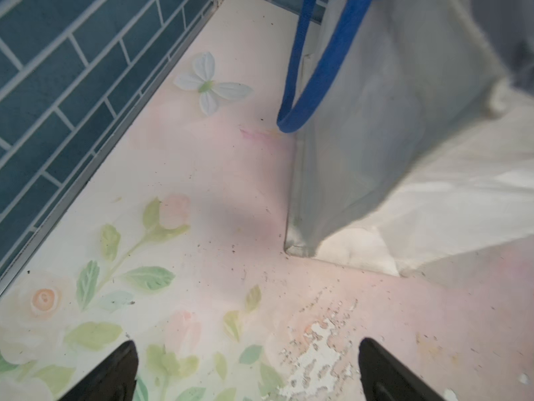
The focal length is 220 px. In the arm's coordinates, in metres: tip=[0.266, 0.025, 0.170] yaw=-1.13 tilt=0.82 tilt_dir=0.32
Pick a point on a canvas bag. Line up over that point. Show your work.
Canvas bag: at (423, 169)
Going straight down, the gripper lands at: (231, 310)
Error right in the picture ≈ 0.071 m
Error up in the picture ≈ 0.063 m
Picture right, in the arm's axes = (cos(yaw), sin(yaw)) = (cos(-1.13), sin(-1.13)) = (0.427, -0.904)
Picture up, in the arm's axes = (-sin(yaw), cos(yaw)) = (0.904, 0.427)
Move = error right * picture right + error up * picture up = 0.071 * (0.427, -0.904) + 0.063 * (0.904, 0.427) = (0.087, -0.037) m
New position = tip + move = (0.266, 0.025) + (0.087, -0.037) = (0.353, -0.012) m
Length of the move = sqrt(0.087^2 + (-0.037)^2) = 0.095 m
Lined up already (within 0.02 m)? 0.095 >= 0.02, so no
